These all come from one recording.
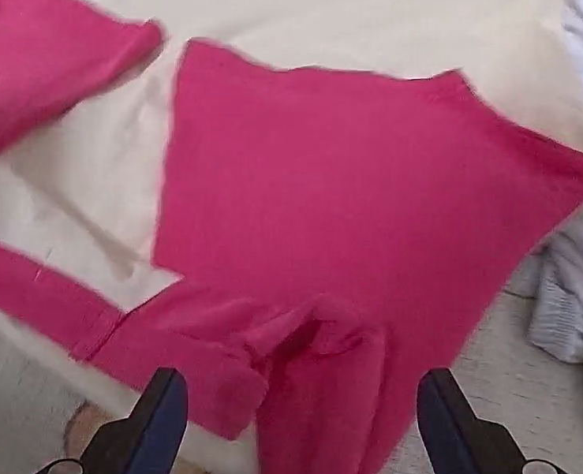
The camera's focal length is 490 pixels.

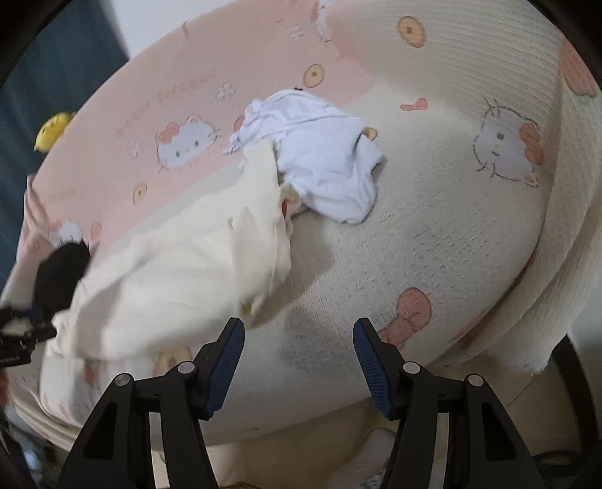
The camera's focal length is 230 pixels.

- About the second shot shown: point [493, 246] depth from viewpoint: 6.0 inches
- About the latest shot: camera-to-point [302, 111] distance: 11.6 inches
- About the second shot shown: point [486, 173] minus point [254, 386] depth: 1.1 inches
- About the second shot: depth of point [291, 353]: 6.6 inches
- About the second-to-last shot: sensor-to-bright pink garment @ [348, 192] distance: 8.8 inches
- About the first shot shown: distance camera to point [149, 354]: 6.2 inches
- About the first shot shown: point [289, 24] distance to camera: 12.0 inches
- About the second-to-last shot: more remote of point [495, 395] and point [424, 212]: point [424, 212]
